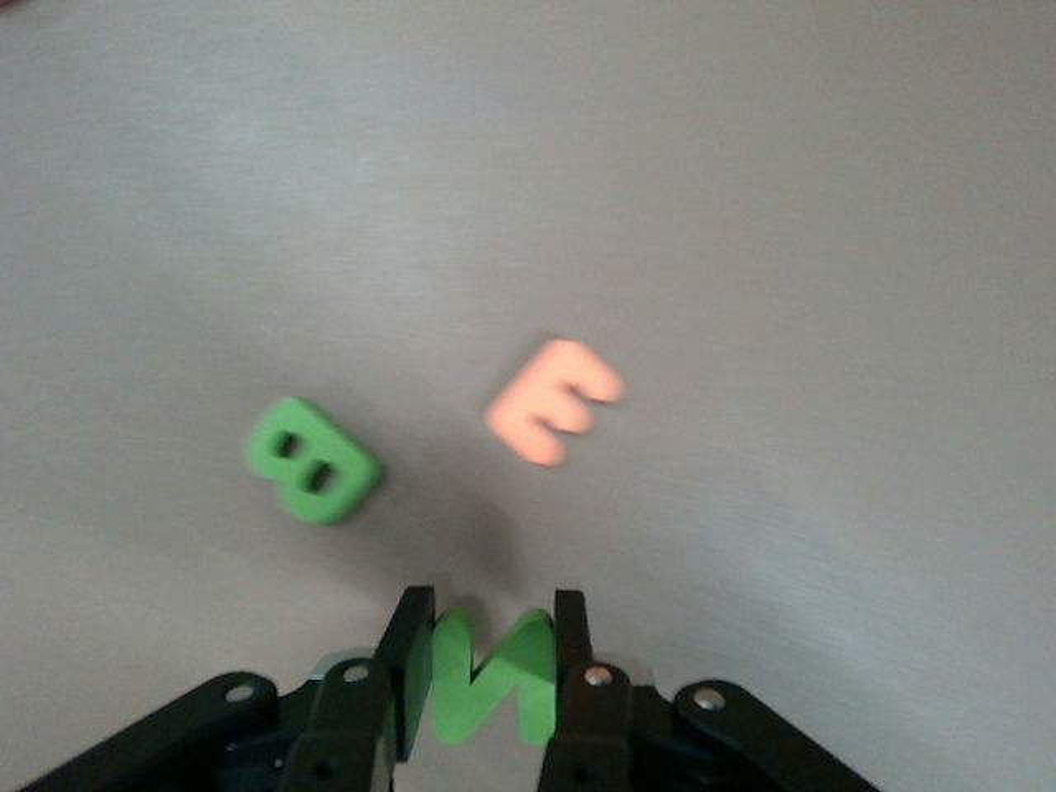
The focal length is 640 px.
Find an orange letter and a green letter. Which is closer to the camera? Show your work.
Orange letter: pixel (555, 403), depth ~ 17.3 cm
Green letter: pixel (489, 690), depth ~ 15.0 cm
Depths: 15.0 < 17.3
Closer: green letter
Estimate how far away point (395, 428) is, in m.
0.178
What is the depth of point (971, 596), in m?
0.195
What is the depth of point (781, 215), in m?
0.183
